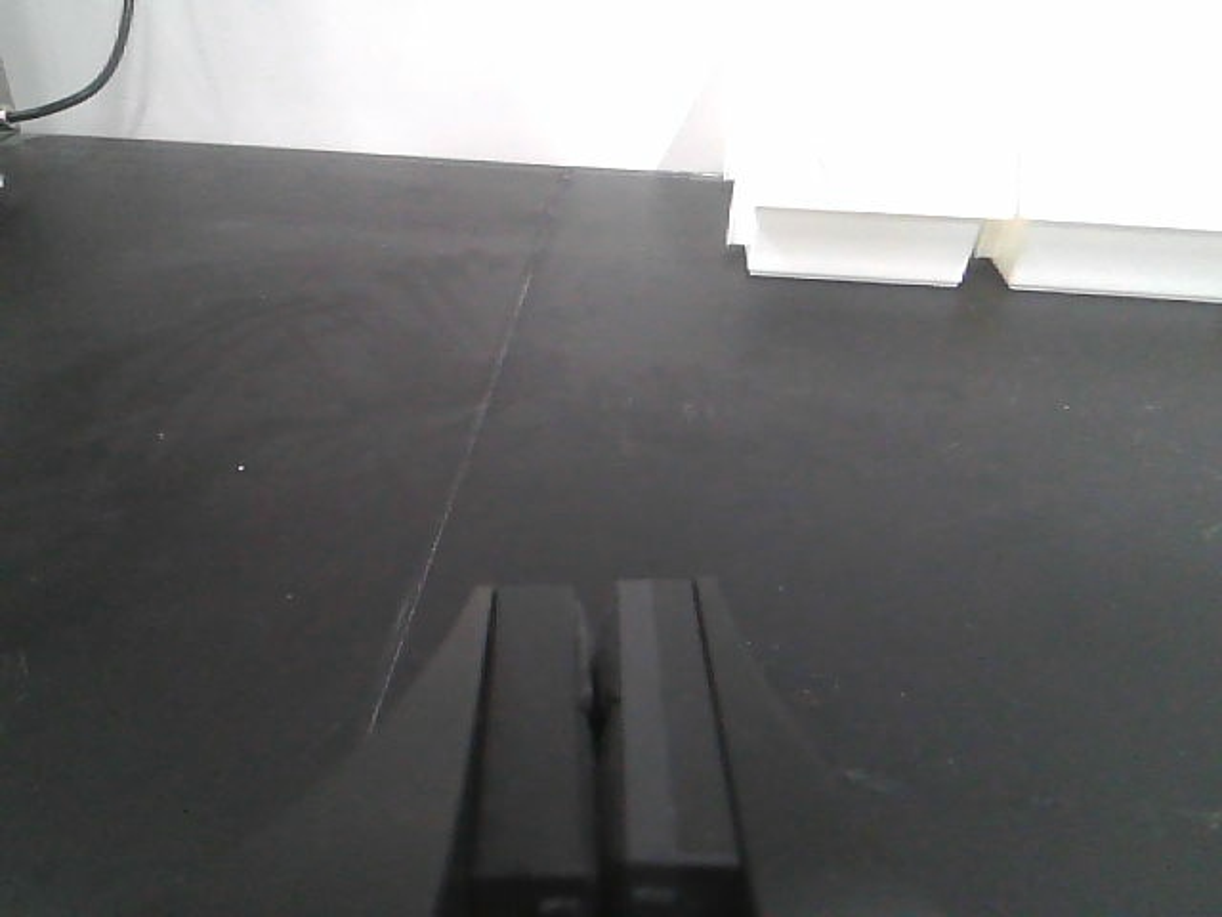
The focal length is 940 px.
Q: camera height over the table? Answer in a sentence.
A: It's 9.5in up.
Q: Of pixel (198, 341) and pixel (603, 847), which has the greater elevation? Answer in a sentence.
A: It's pixel (603, 847).
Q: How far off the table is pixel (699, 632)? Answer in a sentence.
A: Its height is 6.6in.
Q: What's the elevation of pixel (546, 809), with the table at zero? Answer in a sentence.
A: Its height is 6.8in.
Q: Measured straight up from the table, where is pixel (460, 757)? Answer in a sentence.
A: It's 6.9in up.
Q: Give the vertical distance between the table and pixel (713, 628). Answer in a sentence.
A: Its height is 6.6in.
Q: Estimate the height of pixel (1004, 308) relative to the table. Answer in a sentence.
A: It's 0.0in up.
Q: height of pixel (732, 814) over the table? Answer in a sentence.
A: It's 6.9in up.
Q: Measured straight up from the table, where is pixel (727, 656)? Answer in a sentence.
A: It's 6.7in up.
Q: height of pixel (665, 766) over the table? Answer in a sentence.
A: It's 6.8in up.
